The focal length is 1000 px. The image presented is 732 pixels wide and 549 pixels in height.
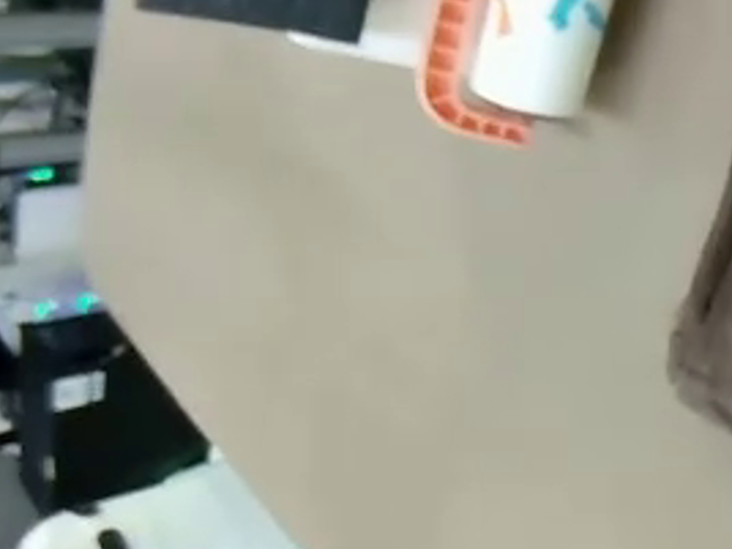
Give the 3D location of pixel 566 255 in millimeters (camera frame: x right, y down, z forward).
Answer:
(83, -9, 412)

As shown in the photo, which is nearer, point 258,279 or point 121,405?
point 258,279

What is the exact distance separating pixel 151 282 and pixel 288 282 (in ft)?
0.619

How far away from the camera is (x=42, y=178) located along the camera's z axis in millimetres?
2353

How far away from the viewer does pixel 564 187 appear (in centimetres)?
41.0

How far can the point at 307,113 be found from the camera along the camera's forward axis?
0.553 meters

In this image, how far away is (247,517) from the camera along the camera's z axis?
2.677ft

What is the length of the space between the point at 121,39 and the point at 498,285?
1.391 feet

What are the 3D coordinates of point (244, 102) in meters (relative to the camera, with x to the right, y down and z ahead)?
(-0.075, -0.106, 0.604)

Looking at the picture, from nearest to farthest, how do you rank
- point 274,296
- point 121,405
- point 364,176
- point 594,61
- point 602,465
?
point 594,61, point 602,465, point 364,176, point 274,296, point 121,405

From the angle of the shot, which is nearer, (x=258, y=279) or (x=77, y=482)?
(x=258, y=279)

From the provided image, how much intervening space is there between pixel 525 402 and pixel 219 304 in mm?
276

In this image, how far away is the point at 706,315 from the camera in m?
0.344

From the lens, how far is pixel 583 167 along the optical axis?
1.313 feet

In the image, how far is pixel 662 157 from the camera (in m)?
0.369

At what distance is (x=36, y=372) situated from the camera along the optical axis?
2.095 metres

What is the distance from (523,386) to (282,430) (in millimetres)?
216

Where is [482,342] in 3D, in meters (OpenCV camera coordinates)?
(0.053, 0.031, 0.459)

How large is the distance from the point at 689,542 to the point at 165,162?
18.17 inches

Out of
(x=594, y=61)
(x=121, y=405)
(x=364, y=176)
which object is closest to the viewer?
(x=594, y=61)

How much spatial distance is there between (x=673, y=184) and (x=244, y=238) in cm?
31.8

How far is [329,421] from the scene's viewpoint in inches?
22.48

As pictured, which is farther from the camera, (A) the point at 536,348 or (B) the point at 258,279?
(B) the point at 258,279
